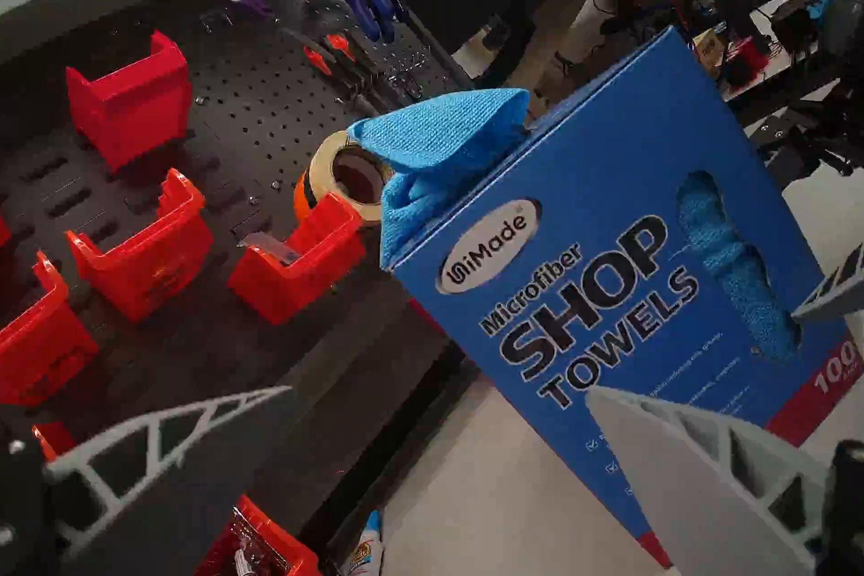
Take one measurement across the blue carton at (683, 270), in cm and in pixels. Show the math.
True span ≈ 17.6 cm
Opposite edges: (523, 415), (776, 186)
Span in the image = √((776 - 523)² + (415 - 186)²) = 341 px
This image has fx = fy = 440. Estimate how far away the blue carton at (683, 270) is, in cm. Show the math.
Depth = focal length · true span / span in the image = 440 · 17.6 / 341 = 22.7 cm
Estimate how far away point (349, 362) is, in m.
0.55
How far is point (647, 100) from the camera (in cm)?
19.7
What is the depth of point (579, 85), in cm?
120.8
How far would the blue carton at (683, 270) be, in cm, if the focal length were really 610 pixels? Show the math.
Depth = focal length · true span / span in the image = 610 · 17.6 / 341 = 31.5 cm
